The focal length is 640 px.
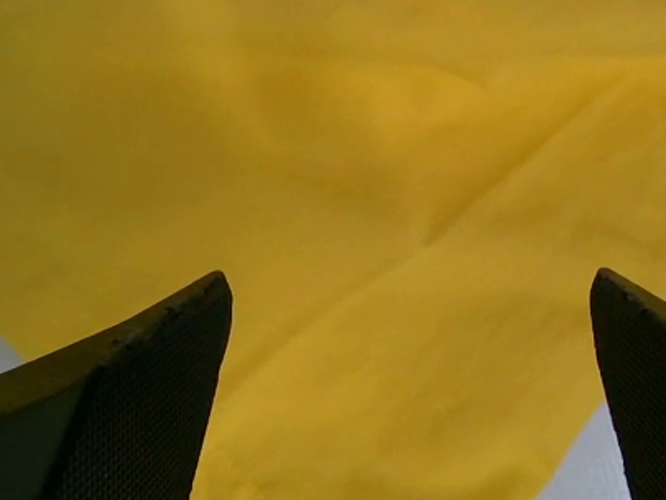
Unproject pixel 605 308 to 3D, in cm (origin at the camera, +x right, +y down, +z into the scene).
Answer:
(5.8, 1.3, 13.3)

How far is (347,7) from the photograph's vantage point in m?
0.227

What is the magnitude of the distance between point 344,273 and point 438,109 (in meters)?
0.074

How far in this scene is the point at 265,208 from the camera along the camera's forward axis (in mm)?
230

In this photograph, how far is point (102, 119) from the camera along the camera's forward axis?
0.210m

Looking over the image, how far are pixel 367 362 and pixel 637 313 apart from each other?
0.149 meters

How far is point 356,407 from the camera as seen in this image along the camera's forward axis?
0.253 m

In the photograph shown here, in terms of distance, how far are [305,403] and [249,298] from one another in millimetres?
46

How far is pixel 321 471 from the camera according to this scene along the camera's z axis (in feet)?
0.829

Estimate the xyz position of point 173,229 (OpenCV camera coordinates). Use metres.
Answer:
(-0.054, -0.007, 0.224)

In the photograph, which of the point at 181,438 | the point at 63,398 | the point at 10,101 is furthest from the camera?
the point at 10,101

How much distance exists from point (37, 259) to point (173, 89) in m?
0.069

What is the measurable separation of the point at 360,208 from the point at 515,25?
100 millimetres

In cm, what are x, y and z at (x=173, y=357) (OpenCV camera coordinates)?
(-2.8, 1.9, 12.0)

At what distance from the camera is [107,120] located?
211 mm

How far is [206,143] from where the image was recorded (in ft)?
0.718

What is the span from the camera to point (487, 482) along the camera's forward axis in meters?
0.278

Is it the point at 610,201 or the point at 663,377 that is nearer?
the point at 663,377

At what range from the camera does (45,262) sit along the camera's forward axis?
215mm

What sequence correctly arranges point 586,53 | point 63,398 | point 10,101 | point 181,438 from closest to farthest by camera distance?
point 63,398, point 181,438, point 10,101, point 586,53

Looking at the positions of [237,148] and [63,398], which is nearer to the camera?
[63,398]

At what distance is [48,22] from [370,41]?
0.343ft
